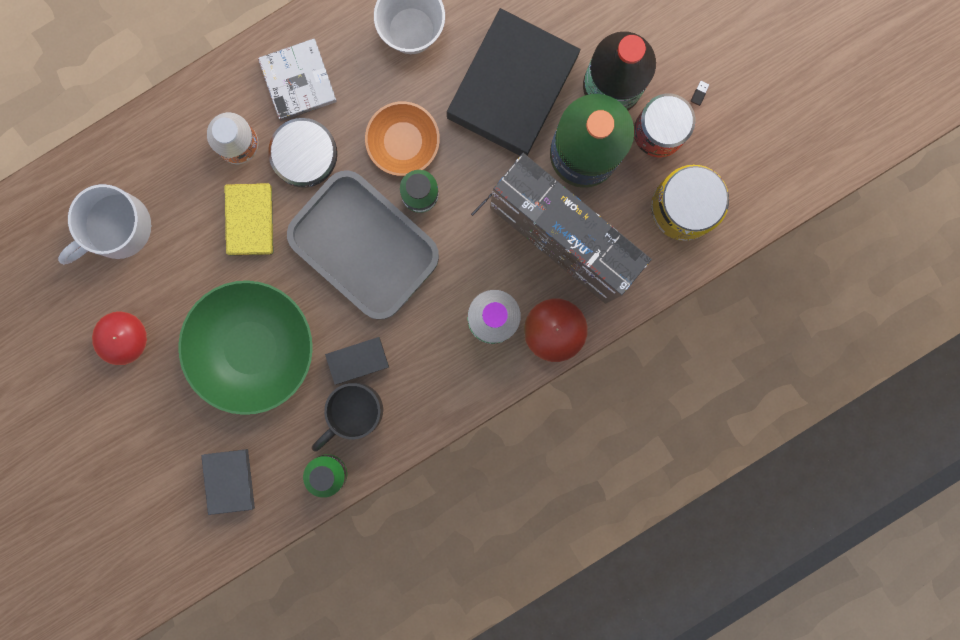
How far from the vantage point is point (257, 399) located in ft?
8.542

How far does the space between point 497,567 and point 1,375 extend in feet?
3.377

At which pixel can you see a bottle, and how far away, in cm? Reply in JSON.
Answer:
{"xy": [232, 138], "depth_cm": 249.3}

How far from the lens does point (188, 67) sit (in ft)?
8.659

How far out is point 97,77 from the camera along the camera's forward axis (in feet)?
11.103

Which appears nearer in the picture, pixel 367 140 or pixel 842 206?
pixel 367 140

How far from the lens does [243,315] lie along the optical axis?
2.626 m

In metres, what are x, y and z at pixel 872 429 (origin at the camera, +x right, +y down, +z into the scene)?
(0.553, 0.154, 2.932)

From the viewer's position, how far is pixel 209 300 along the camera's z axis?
259.0 cm

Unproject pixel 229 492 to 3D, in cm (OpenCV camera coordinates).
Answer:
(-31.2, 21.5, 259.1)

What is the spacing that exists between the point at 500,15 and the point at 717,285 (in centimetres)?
94.5

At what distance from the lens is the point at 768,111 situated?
8.675 feet

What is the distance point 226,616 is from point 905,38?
145.5 cm

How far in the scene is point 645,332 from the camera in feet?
11.093

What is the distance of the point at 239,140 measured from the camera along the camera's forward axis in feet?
8.264

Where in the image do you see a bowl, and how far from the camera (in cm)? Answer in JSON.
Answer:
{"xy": [402, 138], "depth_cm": 263.5}

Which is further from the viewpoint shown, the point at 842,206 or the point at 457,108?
the point at 842,206

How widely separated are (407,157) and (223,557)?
1.822 ft
